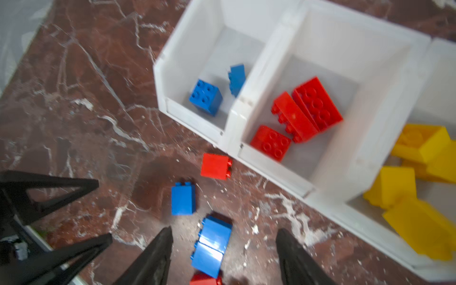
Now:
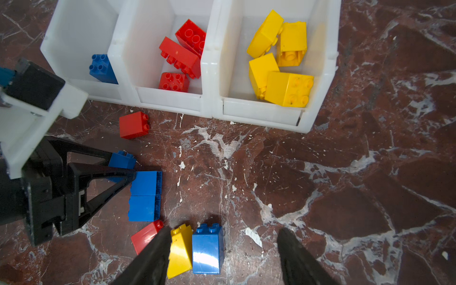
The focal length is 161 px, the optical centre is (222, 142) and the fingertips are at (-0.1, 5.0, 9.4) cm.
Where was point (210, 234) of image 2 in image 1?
out of view
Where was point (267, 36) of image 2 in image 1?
[423, 155]
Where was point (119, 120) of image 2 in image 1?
[201, 153]
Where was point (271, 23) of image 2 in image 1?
[436, 143]
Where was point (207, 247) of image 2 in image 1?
out of view
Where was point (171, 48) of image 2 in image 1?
[289, 108]
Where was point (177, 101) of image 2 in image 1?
[281, 177]
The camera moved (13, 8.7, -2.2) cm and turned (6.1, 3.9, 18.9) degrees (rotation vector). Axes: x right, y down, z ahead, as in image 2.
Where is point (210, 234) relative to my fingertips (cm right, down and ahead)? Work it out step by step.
In image 1: out of view, so can't triangulate
Depth ≈ 18.7 cm
Right of the camera ≈ -1.4 cm
Down from the camera ≈ 10.0 cm
From the fingertips = (right, down, depth) − fingertips = (-1.4, 10.0, 18.7) − (-0.1, 5.0, 9.4) = (-1.3, 5.0, 9.3) cm
Would closing now pinch that exact spot? no
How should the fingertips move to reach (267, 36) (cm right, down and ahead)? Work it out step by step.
In image 1: (423, 155)
Lens distortion: small
With the camera's turn undone = (423, 155) rotated by (-6.1, -3.9, -18.9) degrees = (393, 111)
Shift in x = 393 − 267 = 126 px
Pixels from centre = 393 − 222 = 171 px
Depth = (focal length × move right − pixels from centre × move ahead) ÷ shift = (161 × 13 − 171 × (-2.2)) ÷ 126 = (2093 − (-376.2)) ÷ 126 = 2469.2 ÷ 126 = 19.6 cm
Right of the camera ≈ 5.5 cm
Down from the camera ≈ -12.1 cm
From the fingertips = (right, down, depth) − fingertips = (5.5, -12.1, 19.6) − (-0.1, 5.0, 9.4) = (5.6, -17.1, 10.2) cm
Would closing now pinch that exact spot? no
